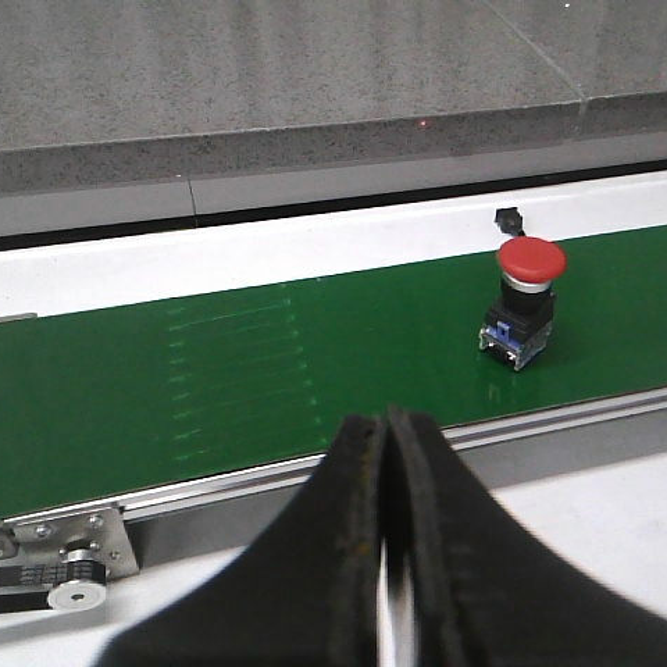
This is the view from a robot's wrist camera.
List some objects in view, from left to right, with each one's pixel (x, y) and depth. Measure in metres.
1. small black part: [305, 592]; 0.065 m
2. small black part: [509, 220]; 0.650 m
3. red and black cylinder: [519, 324]; 0.387 m
4. small black part: [523, 328]; 0.387 m

